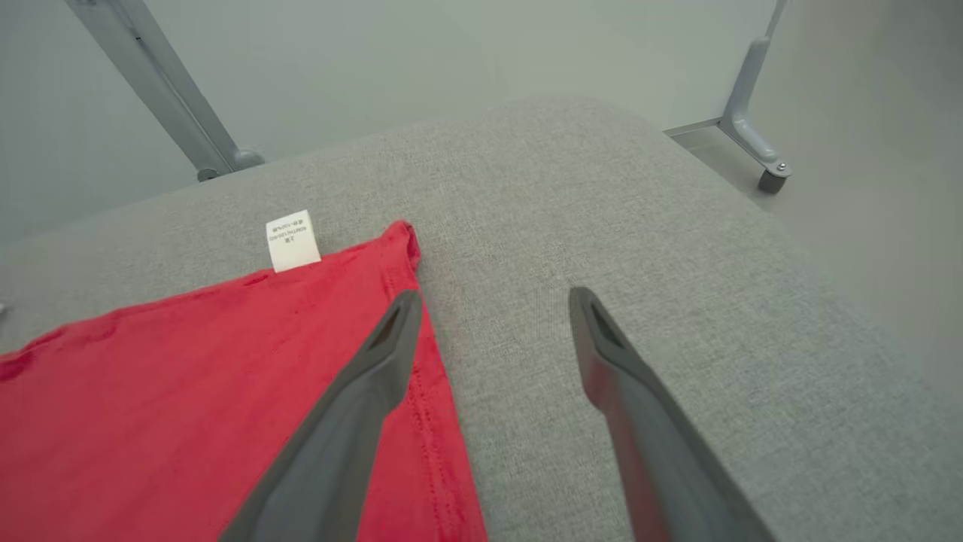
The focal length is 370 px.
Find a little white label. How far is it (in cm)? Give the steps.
Pixel: (291, 240)
Endpoints: (284, 216), (298, 266)
Apparent size = sqrt((298 - 284)**2 + (266 - 216)**2) = 52 px
Real size ~ 3.1 cm
Depth = focal length * real size / apparent size = 370 * 3.1 / 52 = 22.1 cm
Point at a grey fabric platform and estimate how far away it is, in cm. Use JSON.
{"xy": [603, 225], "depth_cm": 23.4}
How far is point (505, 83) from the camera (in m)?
0.63
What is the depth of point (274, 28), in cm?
48.6
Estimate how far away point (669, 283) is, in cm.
20.3
